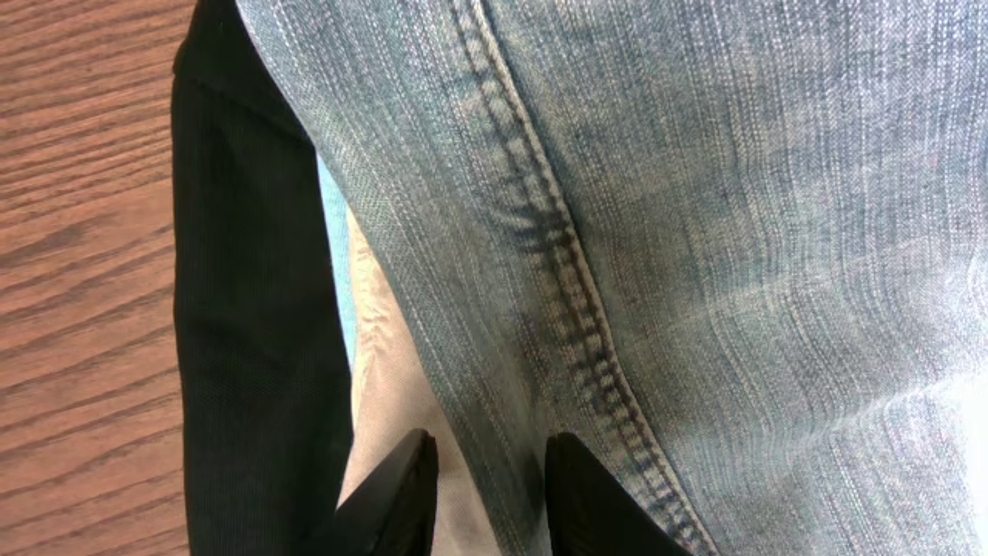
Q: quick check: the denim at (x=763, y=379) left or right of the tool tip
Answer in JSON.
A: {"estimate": "right"}
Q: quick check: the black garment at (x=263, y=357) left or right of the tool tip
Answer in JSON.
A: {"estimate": "left"}
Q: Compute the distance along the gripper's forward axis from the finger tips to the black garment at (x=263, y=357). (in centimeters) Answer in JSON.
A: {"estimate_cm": 5}
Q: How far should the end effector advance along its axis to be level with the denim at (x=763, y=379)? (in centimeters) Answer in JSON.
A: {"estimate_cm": 2}
